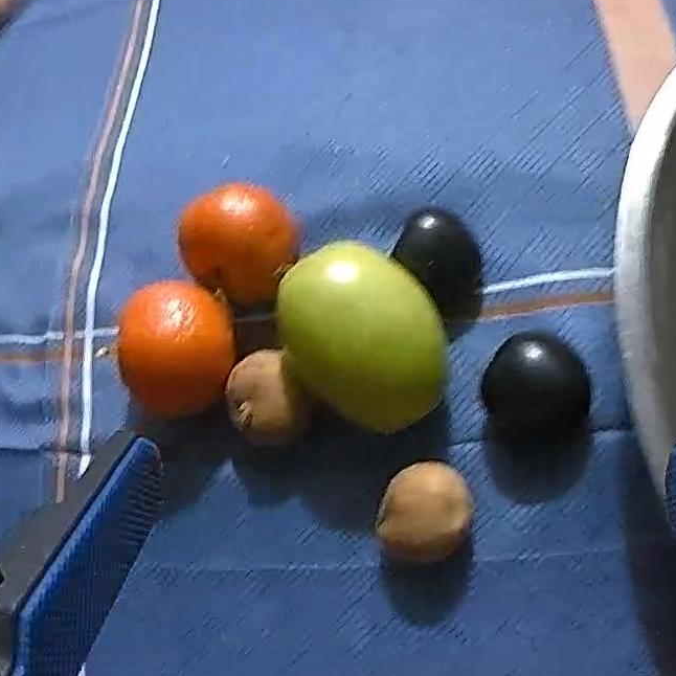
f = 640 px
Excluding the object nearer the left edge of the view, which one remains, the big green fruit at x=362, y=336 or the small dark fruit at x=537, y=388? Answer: The small dark fruit
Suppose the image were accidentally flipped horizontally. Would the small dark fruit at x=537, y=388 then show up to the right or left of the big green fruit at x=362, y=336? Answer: Left
